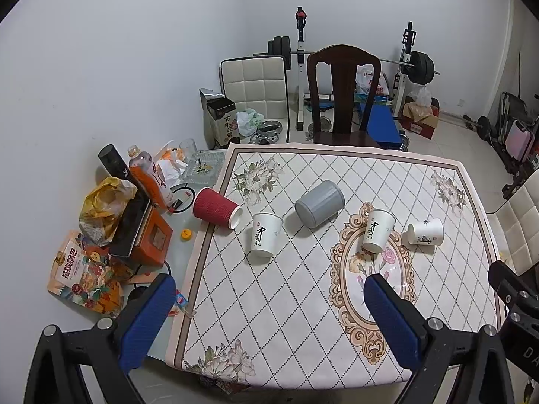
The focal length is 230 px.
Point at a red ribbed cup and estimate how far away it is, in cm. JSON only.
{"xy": [216, 207], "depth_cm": 56.0}
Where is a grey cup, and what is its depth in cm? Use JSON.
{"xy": [319, 207], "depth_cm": 52.8}
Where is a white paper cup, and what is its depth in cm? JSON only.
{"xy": [265, 239], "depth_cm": 50.9}
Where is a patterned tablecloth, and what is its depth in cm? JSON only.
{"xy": [303, 290], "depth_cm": 48.7}
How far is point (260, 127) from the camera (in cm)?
134.5
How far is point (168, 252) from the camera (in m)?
0.581
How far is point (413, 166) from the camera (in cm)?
67.0
